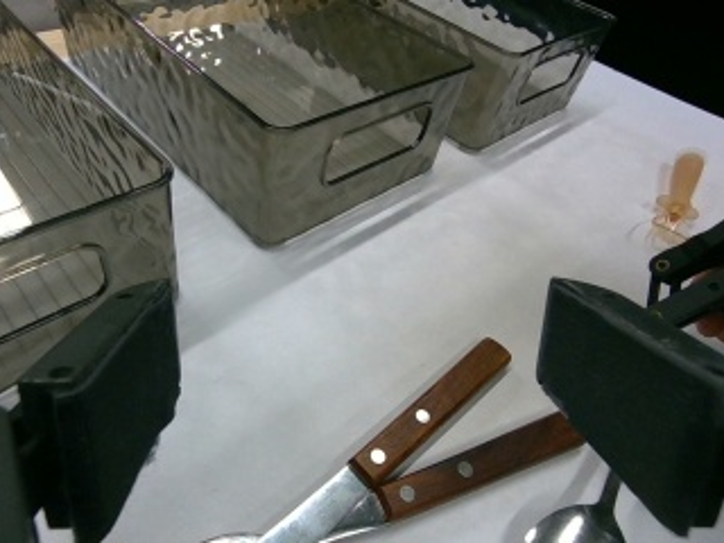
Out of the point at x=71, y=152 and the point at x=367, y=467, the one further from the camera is the point at x=71, y=152.
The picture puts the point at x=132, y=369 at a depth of 7.4 centimetres.
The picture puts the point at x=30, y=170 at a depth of 26.9 centimetres.
